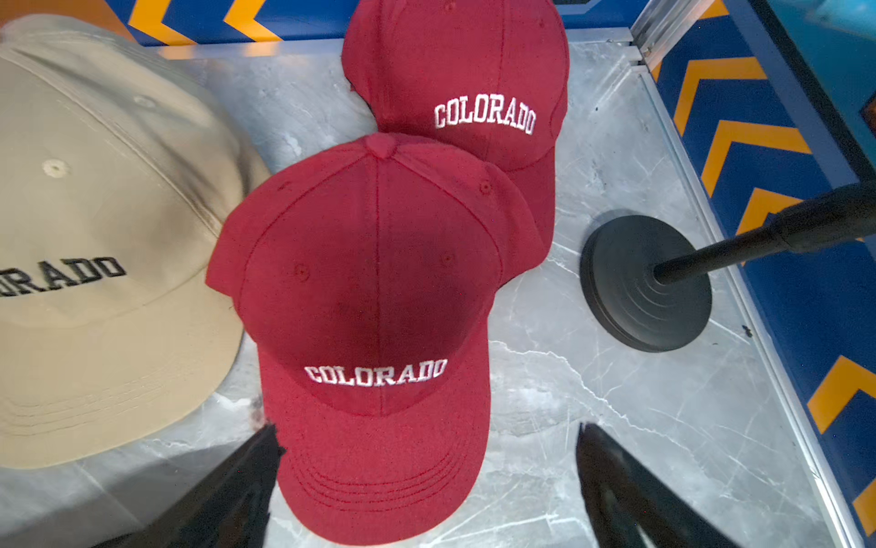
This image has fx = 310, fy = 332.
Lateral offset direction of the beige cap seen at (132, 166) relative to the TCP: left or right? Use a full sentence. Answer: To center on the beige cap seen at (132, 166), the arm must translate left.
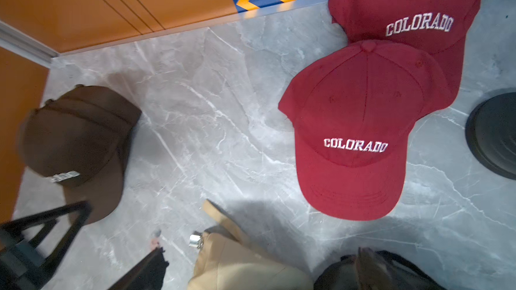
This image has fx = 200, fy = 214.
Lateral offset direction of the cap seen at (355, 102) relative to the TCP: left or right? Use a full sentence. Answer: To center on the cap seen at (355, 102), the arm must translate right.
